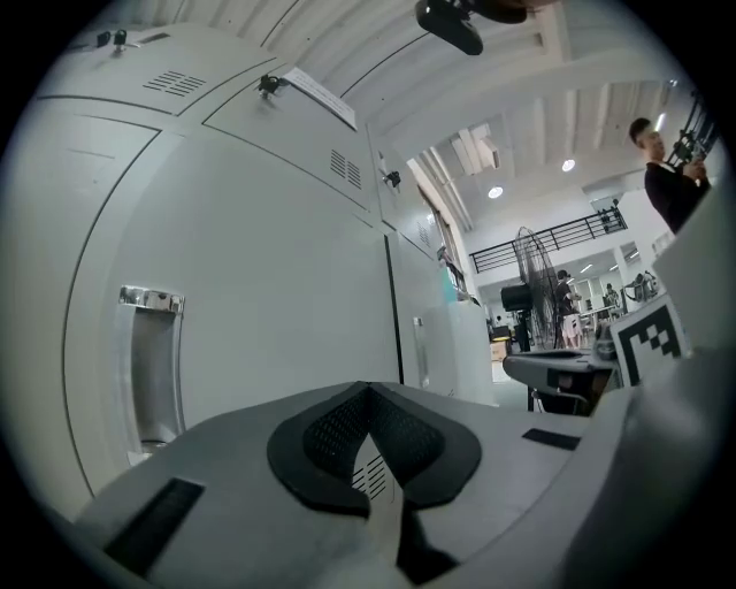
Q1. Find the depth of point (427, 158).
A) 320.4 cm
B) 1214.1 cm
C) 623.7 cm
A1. A

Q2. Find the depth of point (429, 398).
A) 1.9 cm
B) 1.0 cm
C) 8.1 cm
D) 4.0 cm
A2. C

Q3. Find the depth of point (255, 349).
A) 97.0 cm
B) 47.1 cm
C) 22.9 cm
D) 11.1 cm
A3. D

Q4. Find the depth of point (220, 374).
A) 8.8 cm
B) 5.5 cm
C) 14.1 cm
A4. A

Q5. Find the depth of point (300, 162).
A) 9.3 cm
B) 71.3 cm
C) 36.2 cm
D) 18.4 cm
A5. D

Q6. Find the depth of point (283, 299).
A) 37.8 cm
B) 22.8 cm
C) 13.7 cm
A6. C

